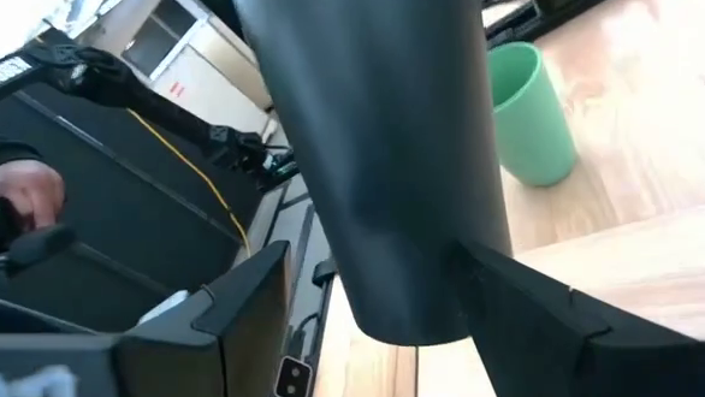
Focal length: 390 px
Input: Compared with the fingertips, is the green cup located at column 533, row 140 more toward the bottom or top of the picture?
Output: top
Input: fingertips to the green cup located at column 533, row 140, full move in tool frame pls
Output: right: 6.3 in, down: 0.9 in and forward: 9.0 in
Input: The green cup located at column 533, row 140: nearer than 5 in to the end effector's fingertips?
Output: no
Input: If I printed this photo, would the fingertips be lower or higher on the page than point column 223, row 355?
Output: higher
